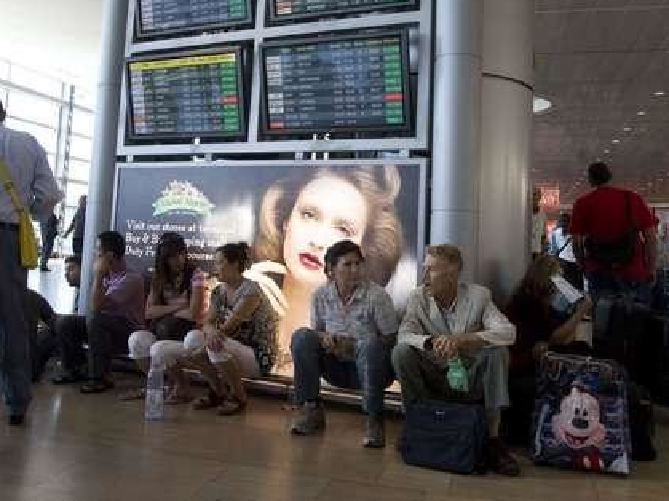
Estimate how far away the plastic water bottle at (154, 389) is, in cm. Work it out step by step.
Edges: (154, 366), (154, 419)
Real size ≈ 29.8 cm
Apparent size = 419 - 366 = 53 px
Focal length ≈ 760 px
Depth = focal length × real size / apparent size = 760 × 29.8 / 53 = 427.3 cm
